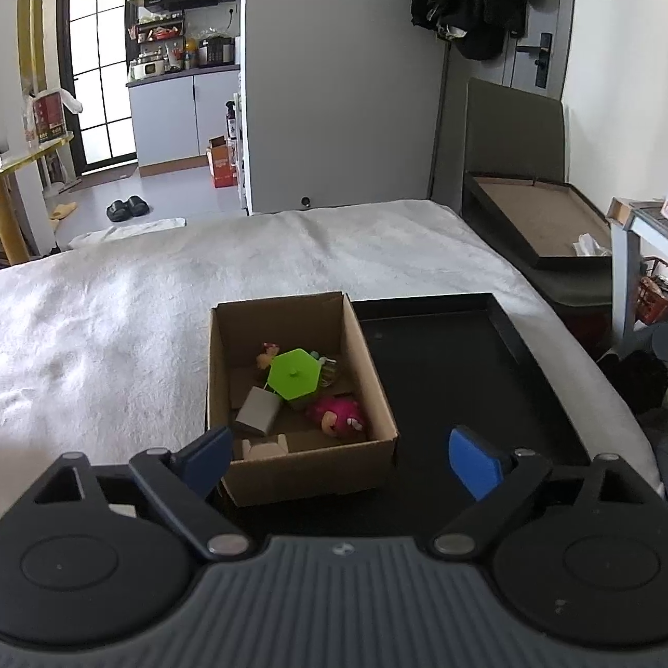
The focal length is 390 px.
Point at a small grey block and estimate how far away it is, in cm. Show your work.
Position in the image: (258, 411)
Edges: (242, 405), (275, 419)
Size in the image = √((275 − 242)² + (419 − 405)²) = 36 px
Real size ≈ 3.7 cm
Distance from the camera = focal length × real size ÷ size in the image = 390 × 3.7 ÷ 36 = 40.1 cm
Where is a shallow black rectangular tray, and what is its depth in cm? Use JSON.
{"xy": [502, 325], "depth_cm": 51.4}
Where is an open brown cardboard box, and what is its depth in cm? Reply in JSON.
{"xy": [305, 468], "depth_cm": 29.3}
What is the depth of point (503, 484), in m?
0.077
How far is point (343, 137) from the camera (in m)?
1.566
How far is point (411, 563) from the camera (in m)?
0.053
